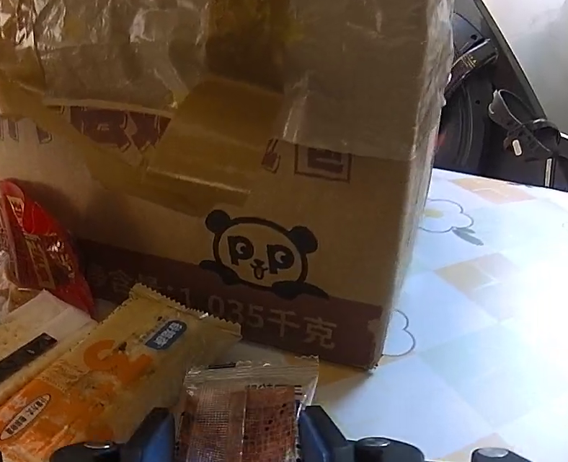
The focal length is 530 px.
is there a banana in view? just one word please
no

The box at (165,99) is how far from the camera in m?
0.196 meters

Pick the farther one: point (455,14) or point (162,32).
point (455,14)

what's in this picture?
a taped-up cardboard box with a panda face printed on it stands on a table, with several wrapped snack packets in front of it.

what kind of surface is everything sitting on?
it's a light-coloured surface with a pattern of flowers and pale squares.

